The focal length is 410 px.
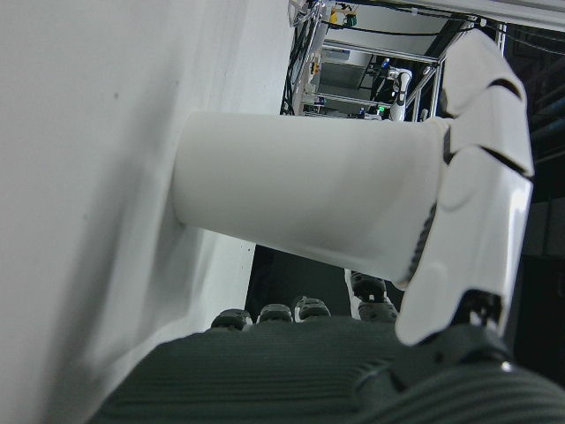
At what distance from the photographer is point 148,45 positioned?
12.7 cm

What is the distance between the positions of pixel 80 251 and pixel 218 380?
0.054m

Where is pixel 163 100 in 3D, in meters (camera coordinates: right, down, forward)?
(-0.043, -0.041, 0.147)

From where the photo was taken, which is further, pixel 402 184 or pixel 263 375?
pixel 402 184

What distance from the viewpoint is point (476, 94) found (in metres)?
0.102

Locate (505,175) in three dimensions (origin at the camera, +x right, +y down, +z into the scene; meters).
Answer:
(0.046, -0.008, 0.085)

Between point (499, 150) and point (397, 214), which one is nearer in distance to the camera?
point (499, 150)

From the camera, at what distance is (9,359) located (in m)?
0.086

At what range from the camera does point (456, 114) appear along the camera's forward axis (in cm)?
10.6

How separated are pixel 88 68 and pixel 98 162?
24 mm

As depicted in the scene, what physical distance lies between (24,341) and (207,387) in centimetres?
4.4

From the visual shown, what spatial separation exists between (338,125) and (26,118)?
0.358 feet

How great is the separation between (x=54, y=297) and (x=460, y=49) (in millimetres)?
127

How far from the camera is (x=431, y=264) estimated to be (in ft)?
0.292

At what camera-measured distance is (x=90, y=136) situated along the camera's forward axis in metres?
0.103

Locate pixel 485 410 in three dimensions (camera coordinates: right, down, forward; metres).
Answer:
(0.032, 0.031, 0.065)

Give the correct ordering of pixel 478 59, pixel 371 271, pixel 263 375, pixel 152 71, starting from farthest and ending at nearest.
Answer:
pixel 371 271
pixel 152 71
pixel 478 59
pixel 263 375

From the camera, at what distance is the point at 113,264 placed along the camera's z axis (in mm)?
130

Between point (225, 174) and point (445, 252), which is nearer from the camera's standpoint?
point (445, 252)

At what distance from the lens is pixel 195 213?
17.7 centimetres

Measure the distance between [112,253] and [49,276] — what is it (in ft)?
0.103

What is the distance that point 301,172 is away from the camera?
153 mm

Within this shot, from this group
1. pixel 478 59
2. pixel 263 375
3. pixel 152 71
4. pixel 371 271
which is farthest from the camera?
pixel 371 271
